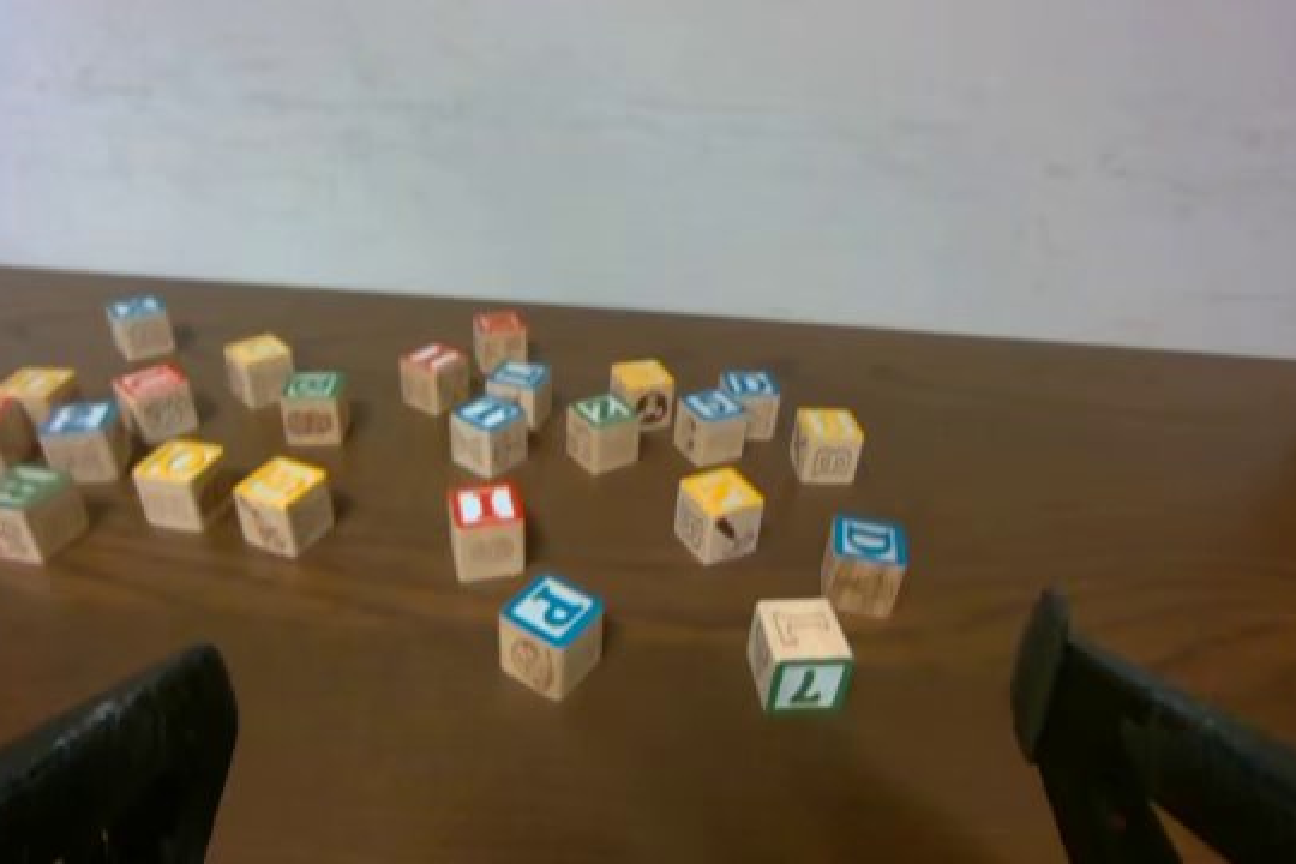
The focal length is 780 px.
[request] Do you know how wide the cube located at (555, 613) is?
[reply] 4.1 centimeters
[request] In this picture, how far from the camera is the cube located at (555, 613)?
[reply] 29.3 centimeters
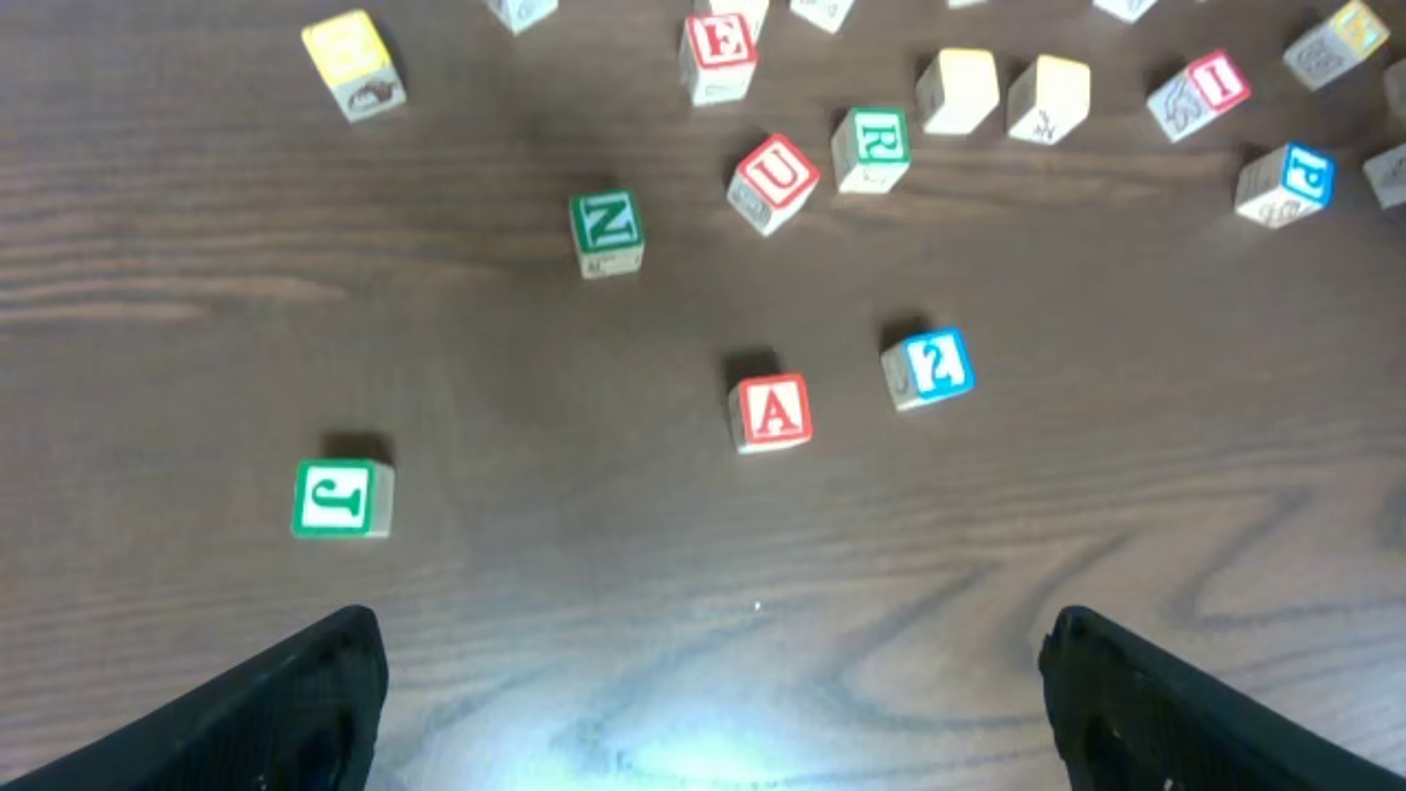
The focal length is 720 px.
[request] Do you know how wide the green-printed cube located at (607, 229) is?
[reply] 3.1 centimeters
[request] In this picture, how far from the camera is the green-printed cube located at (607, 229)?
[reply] 32.0 centimeters
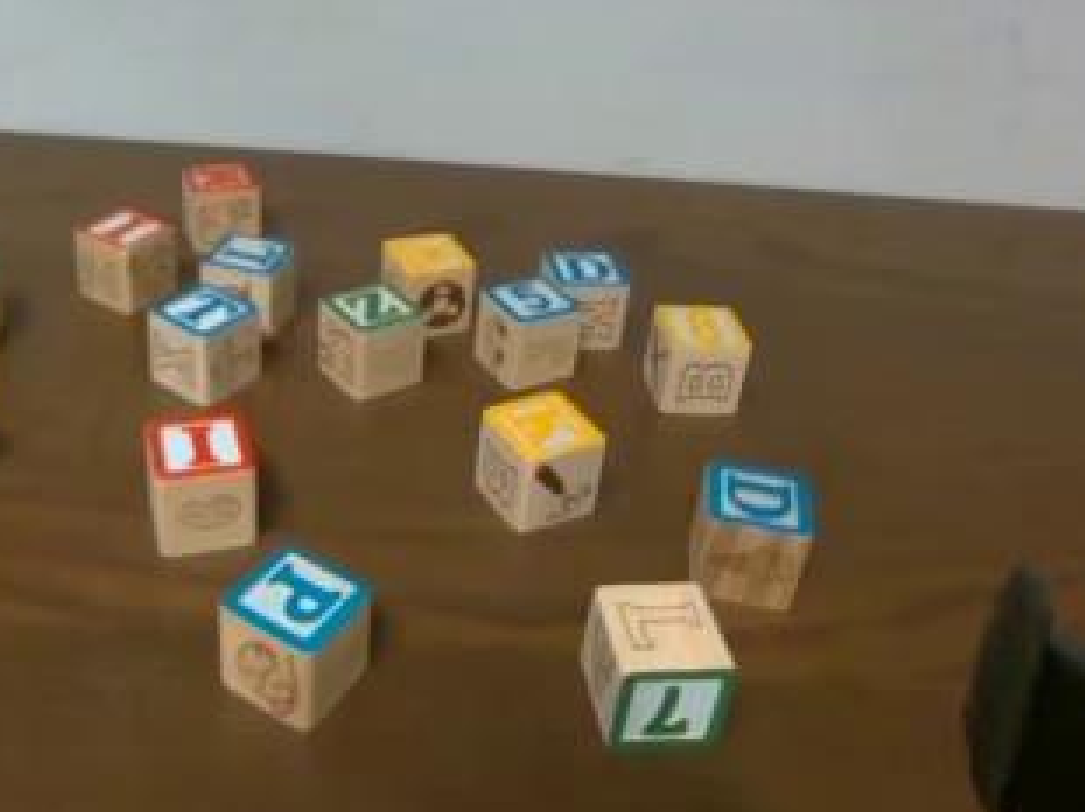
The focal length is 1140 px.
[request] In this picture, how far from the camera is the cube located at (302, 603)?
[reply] 29.2 centimeters
